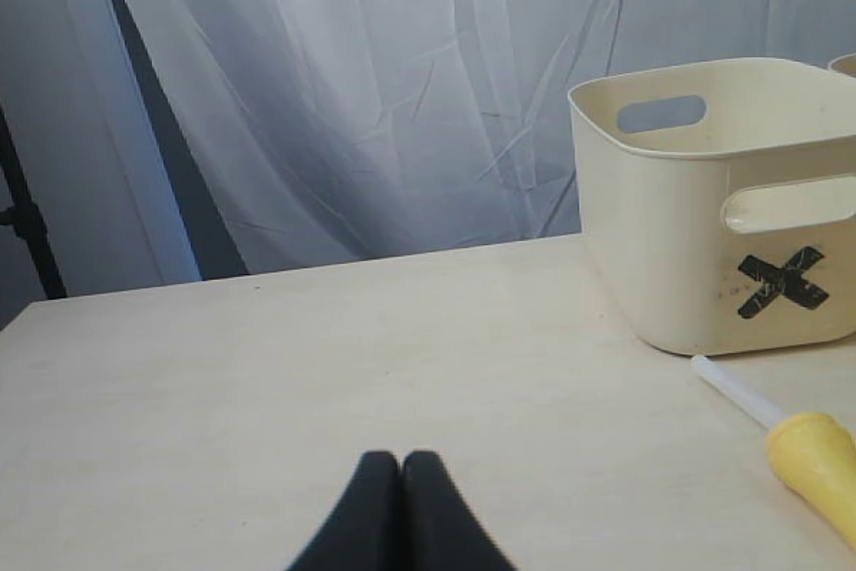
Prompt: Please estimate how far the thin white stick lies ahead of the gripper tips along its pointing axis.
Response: It's 26.7cm.

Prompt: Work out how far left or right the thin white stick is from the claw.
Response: I'd say 21.1cm to the right.

